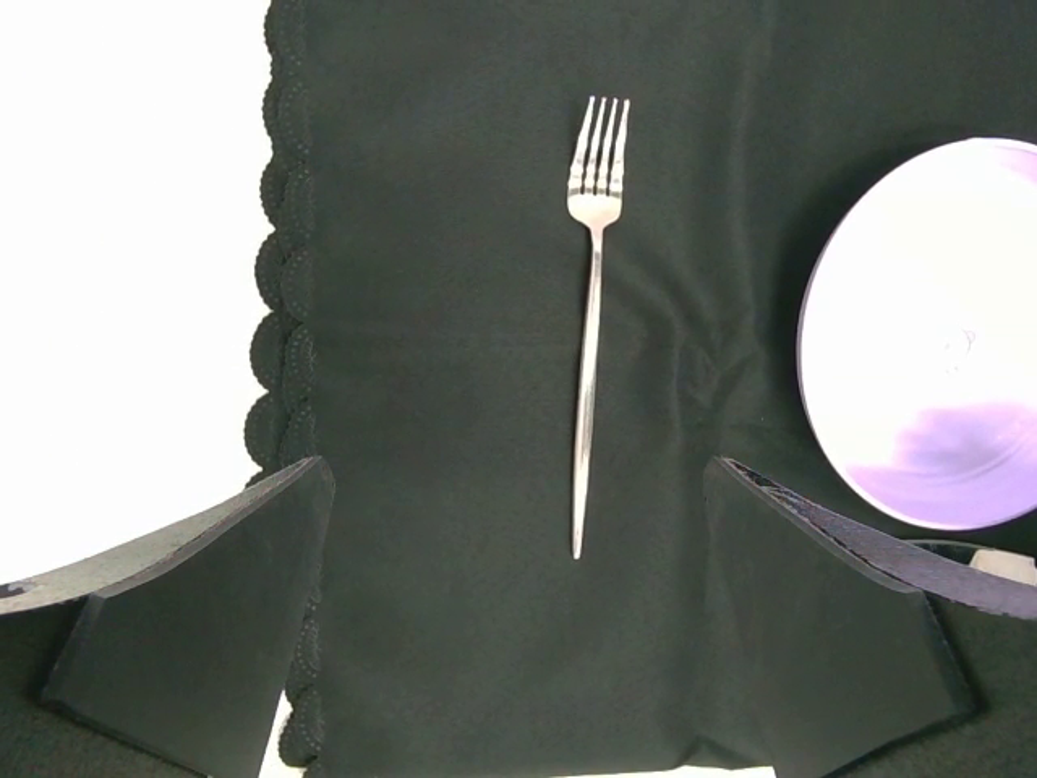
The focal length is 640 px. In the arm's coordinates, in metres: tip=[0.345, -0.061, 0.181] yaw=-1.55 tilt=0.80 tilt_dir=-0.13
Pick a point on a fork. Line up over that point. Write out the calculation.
Fork: at (588, 324)
Spot straight below the gripper: (468, 403)
Offset right in the image ≈ 0.058 m
Offset up in the image ≈ 0.037 m
Image right, in the arm's axes = (cos(yaw), sin(yaw)) = (cos(-1.55), sin(-1.55)) = (0.021, -1.000)
Image up, in the arm's axes = (-sin(yaw), cos(yaw)) = (1.000, 0.021)
Move = offset right × image right + offset up × image up = 0.058 × (0.021, -1.000) + 0.037 × (1.000, 0.021) = (0.038, -0.057) m
New position = tip + move = (0.345, -0.061) + (0.038, -0.057) = (0.383, -0.118) m
Distance to move = √(0.038² + (-0.057)²) = 0.069 m
Lined up before the move (within 0.02 m)? 0.069 ≥ 0.02, so no
